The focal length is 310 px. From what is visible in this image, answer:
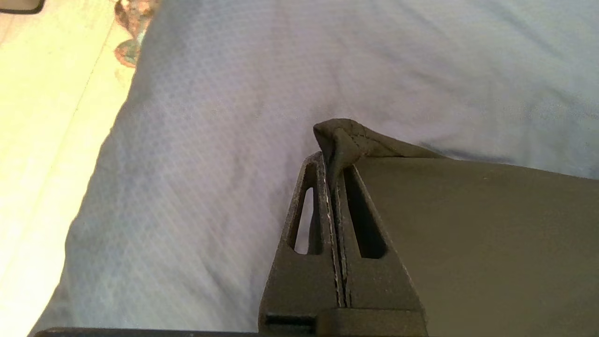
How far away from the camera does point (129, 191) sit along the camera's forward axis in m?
0.24

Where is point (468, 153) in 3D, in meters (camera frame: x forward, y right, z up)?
(0.322, 0.179, 0.021)

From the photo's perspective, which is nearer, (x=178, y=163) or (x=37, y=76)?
(x=178, y=163)

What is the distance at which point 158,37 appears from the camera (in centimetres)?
26.6

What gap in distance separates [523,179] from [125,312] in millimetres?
392

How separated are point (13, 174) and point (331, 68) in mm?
887

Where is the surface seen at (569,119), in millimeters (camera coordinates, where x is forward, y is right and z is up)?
(367, 329, 66)

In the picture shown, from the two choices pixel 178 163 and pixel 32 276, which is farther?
pixel 32 276

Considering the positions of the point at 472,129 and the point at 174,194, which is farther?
the point at 472,129

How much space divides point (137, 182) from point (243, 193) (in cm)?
8.5

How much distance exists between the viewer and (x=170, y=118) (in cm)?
24.7

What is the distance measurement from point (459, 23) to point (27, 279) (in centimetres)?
101.1

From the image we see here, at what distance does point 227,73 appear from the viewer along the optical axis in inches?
10.16

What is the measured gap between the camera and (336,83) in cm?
28.8

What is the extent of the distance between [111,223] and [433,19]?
373mm

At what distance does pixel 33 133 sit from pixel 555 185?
107.2 cm

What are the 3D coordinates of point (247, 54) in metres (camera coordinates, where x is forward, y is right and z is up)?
(0.264, -0.046, 0.104)

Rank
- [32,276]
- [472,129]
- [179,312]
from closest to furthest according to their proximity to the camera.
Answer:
[179,312] → [472,129] → [32,276]

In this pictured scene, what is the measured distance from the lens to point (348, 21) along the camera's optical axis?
0.30 metres

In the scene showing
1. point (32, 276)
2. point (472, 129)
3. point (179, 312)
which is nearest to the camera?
point (179, 312)

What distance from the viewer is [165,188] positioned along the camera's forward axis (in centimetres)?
24.0

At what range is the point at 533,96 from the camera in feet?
1.16

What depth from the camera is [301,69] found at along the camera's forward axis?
0.28 m
